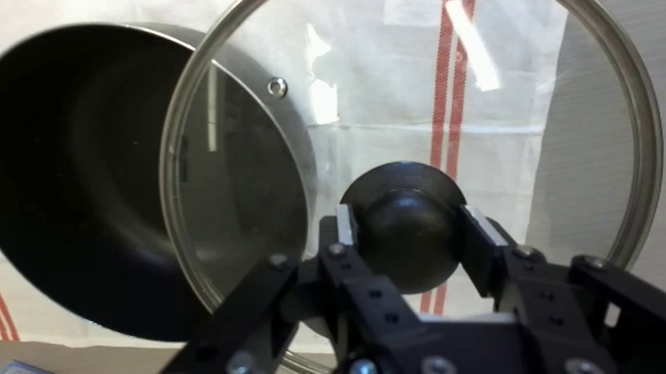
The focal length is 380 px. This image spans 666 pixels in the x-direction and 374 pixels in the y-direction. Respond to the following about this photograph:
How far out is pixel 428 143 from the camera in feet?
1.11

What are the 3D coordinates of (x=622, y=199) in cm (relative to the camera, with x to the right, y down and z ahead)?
(25.6, 0.9, 34.0)

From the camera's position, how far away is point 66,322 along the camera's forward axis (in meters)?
0.46

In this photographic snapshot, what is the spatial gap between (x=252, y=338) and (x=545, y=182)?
1.081ft

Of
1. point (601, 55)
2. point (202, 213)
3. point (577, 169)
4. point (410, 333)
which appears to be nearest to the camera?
point (410, 333)

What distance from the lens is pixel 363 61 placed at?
316mm

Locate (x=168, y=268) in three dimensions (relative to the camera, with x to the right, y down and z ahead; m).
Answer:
(-0.168, 0.081, 0.388)

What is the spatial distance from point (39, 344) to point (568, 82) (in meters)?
0.65

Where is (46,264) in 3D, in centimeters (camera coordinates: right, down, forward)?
(-24.7, 6.5, 32.8)

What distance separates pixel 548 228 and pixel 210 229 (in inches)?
11.90

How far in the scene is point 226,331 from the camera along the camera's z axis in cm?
8.9

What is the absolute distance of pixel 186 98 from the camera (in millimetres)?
199

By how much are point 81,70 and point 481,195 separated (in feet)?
1.18

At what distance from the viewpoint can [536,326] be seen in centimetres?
8.6

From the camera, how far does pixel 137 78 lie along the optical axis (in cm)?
33.9

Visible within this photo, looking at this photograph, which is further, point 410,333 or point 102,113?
point 102,113

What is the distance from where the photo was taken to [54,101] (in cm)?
32.2

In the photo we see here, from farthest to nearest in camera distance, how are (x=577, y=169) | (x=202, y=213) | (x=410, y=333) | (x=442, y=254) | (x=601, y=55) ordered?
1. (x=577, y=169)
2. (x=601, y=55)
3. (x=202, y=213)
4. (x=442, y=254)
5. (x=410, y=333)

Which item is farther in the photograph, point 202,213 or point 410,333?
point 202,213

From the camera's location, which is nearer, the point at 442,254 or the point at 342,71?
the point at 442,254

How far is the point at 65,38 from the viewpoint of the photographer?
25.2cm

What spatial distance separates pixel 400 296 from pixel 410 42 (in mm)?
260
